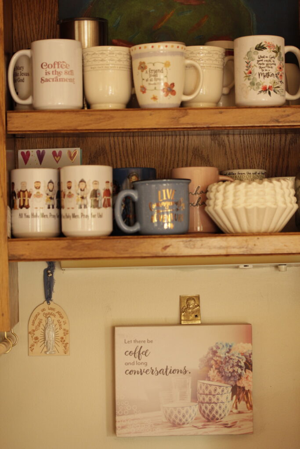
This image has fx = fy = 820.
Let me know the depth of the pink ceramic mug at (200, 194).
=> 1.42m.
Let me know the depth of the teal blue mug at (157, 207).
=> 1.36m.
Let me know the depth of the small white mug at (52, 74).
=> 1.35m.
